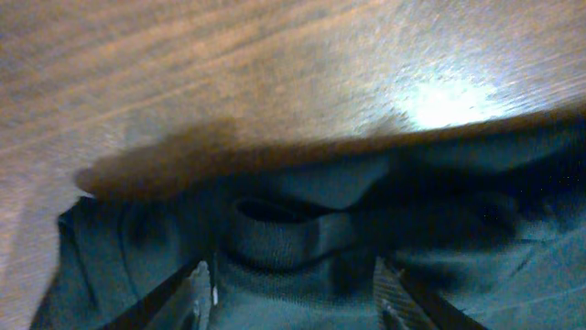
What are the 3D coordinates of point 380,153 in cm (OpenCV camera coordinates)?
(3.9, -0.5, 13.2)

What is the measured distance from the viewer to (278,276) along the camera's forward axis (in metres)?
0.115

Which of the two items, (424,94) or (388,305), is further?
(424,94)

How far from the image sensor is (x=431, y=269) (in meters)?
0.130

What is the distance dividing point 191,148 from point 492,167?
0.441ft

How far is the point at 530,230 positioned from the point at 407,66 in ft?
0.296

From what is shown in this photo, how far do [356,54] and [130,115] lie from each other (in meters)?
0.091

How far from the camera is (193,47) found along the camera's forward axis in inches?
4.18

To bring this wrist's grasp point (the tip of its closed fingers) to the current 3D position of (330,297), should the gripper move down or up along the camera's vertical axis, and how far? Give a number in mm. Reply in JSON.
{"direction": "down", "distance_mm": 19}

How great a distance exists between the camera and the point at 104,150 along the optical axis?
0.118 meters

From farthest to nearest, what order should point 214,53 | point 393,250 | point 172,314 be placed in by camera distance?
point 393,250, point 214,53, point 172,314

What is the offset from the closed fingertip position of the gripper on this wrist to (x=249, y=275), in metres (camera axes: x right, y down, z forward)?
(-0.016, 0.008, 0.018)

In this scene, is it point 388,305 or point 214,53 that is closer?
point 388,305

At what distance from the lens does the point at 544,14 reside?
11.9cm

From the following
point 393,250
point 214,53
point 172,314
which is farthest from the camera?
point 393,250

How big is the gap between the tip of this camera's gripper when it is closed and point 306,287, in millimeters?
28

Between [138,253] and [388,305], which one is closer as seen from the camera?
[388,305]

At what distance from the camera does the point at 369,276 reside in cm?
12.3

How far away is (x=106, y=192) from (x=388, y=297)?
0.387 feet

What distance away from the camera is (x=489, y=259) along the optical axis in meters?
0.130

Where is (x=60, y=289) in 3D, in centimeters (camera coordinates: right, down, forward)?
(-9.2, 4.9, 11.6)

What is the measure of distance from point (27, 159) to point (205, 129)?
70mm

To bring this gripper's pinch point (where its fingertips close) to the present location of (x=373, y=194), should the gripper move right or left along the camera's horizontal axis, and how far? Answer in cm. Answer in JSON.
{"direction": "right", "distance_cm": 3.6}

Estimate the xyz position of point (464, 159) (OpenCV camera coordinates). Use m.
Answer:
(0.078, -0.003, 0.134)

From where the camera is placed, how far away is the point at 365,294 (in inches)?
4.76

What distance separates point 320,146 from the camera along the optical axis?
13.1 centimetres
